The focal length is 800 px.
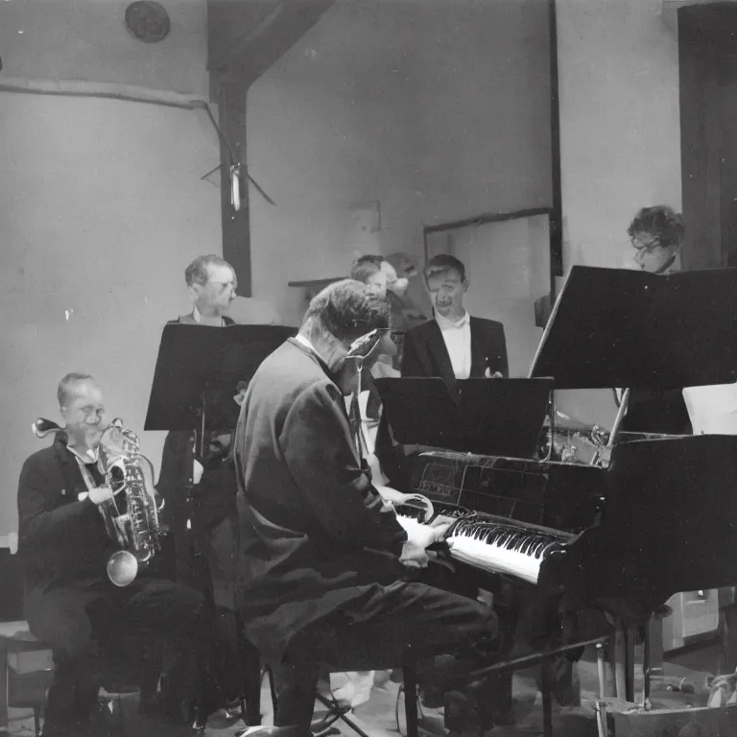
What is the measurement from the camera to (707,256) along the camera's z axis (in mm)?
3059

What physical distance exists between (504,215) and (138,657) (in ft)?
7.17

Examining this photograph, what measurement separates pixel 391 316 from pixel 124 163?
3.68 feet

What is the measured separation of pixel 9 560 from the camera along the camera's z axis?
112 inches

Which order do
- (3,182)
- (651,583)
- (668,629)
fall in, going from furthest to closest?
(668,629) > (3,182) > (651,583)

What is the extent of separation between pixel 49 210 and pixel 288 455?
1.35 m

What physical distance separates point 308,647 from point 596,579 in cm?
84

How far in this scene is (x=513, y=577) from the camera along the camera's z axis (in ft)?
7.83

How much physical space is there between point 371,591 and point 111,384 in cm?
124

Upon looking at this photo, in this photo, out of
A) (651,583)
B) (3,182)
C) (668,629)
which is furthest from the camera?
(668,629)

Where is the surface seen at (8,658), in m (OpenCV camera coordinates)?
(-1.31, 1.05, 2.88)

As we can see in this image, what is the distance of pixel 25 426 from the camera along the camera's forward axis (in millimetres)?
2850

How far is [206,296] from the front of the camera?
2922 millimetres

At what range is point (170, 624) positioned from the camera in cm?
300

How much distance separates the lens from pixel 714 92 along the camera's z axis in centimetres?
306

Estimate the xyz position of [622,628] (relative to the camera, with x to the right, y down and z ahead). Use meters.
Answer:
(0.79, 0.81, 2.47)

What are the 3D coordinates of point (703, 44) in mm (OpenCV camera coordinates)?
(1291, -1247, 3062)

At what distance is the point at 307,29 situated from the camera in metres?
2.98

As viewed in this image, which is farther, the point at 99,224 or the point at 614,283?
the point at 99,224

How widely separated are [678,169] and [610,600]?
174 centimetres

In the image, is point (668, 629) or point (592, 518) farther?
point (668, 629)

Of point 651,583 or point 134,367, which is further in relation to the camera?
point 134,367

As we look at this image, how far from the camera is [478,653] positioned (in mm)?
2863
